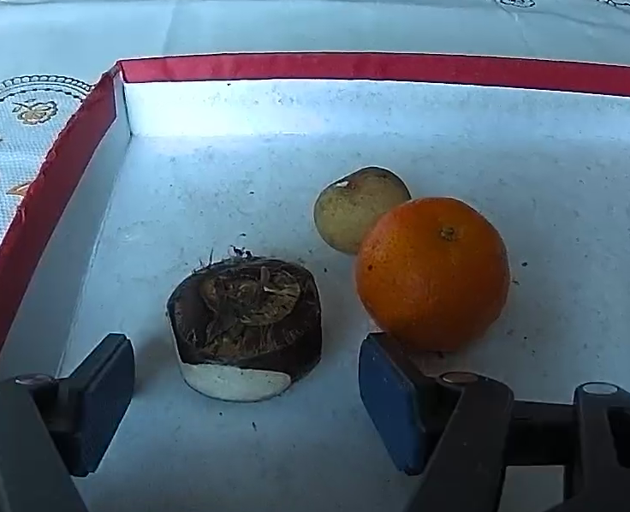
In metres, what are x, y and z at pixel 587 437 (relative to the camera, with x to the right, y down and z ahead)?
(0.039, 0.026, 0.083)

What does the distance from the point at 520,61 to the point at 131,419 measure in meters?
0.203

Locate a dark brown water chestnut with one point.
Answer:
[246, 331]

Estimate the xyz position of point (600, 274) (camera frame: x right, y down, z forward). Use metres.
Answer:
(0.098, 0.008, 0.205)

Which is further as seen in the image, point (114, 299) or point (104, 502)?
point (114, 299)

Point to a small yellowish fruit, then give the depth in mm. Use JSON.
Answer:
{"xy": [359, 209], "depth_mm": 193}

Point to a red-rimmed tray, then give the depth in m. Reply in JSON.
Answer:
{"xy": [426, 70], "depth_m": 0.247}

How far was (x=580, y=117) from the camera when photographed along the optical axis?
10.17 inches

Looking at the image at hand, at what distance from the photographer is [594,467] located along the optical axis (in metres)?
0.075

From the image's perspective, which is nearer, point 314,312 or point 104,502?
point 104,502

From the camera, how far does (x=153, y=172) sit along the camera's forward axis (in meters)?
0.237

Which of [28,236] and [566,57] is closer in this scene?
[28,236]

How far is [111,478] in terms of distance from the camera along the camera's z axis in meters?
0.148

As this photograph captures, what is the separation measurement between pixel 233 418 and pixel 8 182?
5.60 inches

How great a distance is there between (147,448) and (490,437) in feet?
0.323

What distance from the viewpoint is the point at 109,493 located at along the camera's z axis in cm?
14.5

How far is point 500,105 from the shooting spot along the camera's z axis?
0.254m

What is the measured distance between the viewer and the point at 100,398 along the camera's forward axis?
0.395 ft

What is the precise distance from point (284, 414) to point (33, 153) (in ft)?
0.534

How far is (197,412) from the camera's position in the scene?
164 mm
